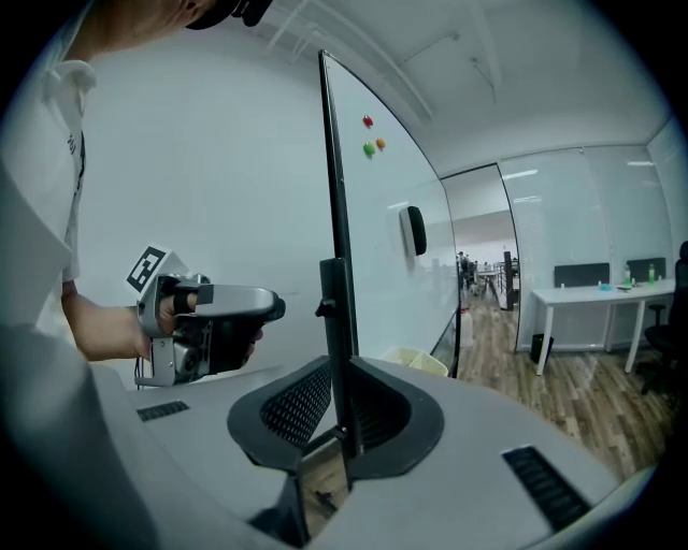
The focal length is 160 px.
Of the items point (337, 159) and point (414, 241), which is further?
point (414, 241)

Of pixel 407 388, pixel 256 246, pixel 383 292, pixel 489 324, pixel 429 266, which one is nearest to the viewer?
pixel 407 388

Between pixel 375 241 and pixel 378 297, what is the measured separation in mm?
94

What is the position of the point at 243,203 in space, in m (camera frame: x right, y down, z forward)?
(-0.462, -0.322, 0.651)

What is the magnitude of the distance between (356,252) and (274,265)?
628mm

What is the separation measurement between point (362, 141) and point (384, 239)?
0.664 ft

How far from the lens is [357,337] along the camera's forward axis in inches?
8.54

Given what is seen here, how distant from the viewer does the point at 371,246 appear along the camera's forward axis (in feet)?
0.843

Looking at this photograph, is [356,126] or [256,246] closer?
[356,126]

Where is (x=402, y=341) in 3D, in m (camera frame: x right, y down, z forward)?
(0.128, 0.147, 0.324)

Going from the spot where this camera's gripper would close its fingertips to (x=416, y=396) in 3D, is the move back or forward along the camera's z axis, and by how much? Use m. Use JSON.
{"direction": "back", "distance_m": 0.050}

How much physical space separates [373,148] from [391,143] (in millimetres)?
168

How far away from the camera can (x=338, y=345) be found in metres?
0.188

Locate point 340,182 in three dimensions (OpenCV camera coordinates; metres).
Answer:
(-0.004, -0.129, 0.213)

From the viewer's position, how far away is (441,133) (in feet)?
5.579

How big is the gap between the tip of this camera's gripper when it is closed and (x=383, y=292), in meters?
0.186

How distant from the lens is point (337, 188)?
0.209 metres

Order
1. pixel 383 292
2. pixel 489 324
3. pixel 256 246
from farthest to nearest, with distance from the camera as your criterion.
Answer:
pixel 489 324 > pixel 256 246 > pixel 383 292

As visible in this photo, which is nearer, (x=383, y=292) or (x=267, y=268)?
(x=383, y=292)

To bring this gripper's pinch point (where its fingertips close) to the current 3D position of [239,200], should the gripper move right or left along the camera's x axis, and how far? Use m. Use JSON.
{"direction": "left", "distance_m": 0.471}

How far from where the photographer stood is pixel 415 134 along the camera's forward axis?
6.391 ft

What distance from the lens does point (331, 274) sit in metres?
0.185

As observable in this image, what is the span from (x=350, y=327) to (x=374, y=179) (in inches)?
10.44

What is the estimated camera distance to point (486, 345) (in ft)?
5.390

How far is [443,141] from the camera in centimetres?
172.6

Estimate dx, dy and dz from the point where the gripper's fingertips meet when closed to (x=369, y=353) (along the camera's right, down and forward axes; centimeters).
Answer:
(4.8, 7.4, 13.1)

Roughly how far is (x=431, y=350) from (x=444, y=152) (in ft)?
8.631
